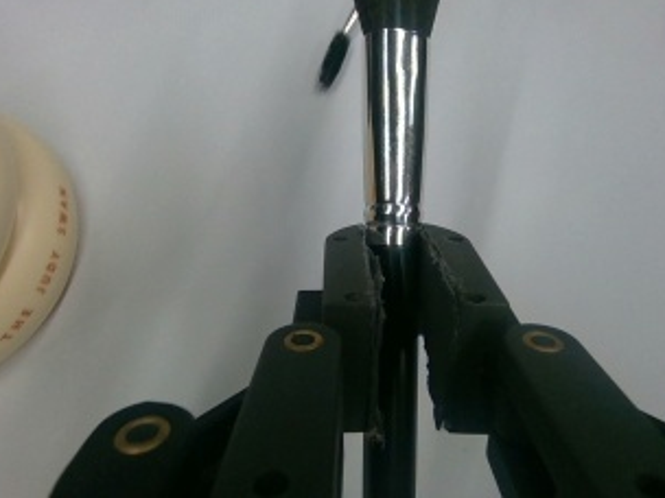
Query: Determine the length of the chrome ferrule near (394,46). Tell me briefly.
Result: Looks like 4 centimetres.
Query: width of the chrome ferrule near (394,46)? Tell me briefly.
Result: I'd say 1 centimetre.
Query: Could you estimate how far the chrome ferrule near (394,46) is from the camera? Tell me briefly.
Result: The chrome ferrule near (394,46) sits about 9 centimetres away.
